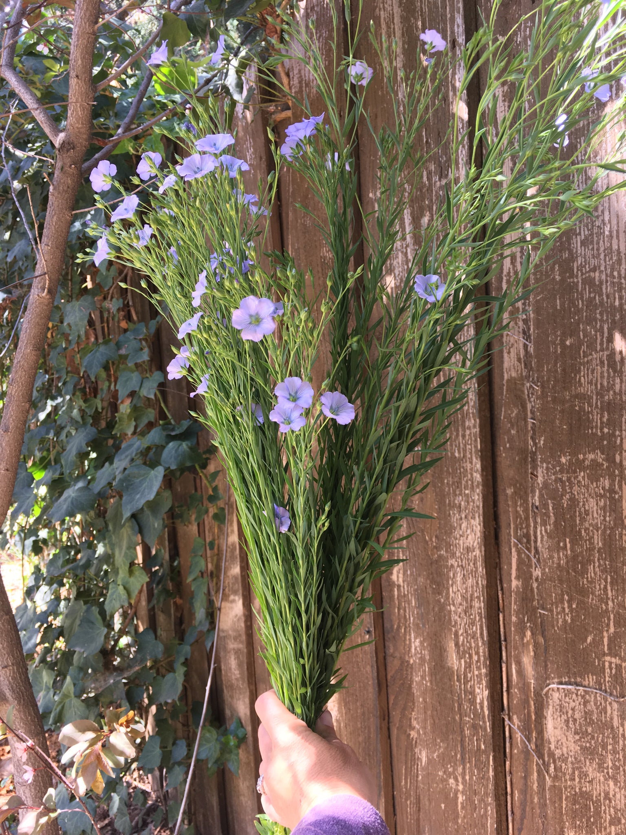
I want to know how far the thin dry stick at (527, 745) is from the camera. Answer in cm. -> 88.4 cm
